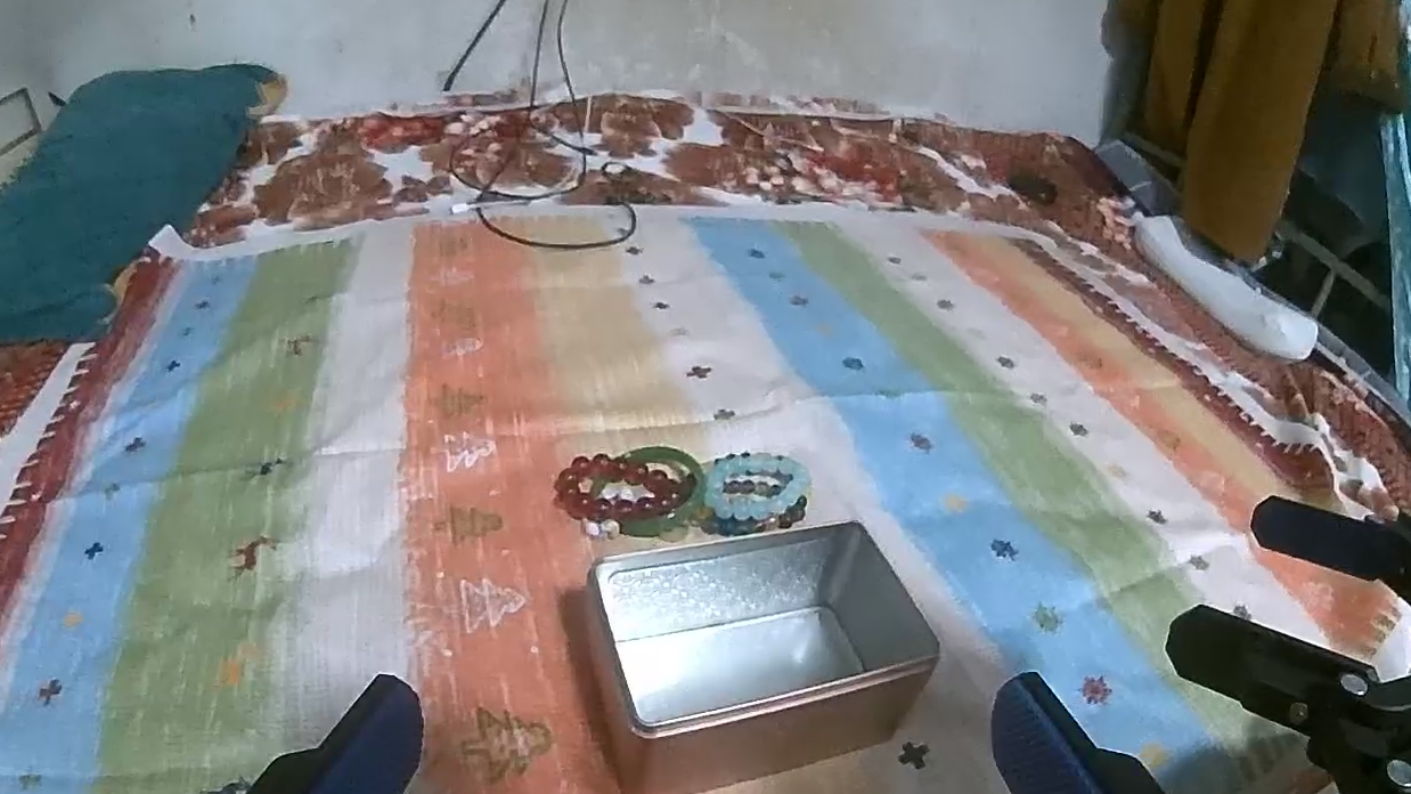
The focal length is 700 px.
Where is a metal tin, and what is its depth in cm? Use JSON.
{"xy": [761, 654], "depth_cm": 35.6}
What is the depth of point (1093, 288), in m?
0.89
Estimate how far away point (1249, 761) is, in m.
0.31
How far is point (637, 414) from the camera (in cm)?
49.9
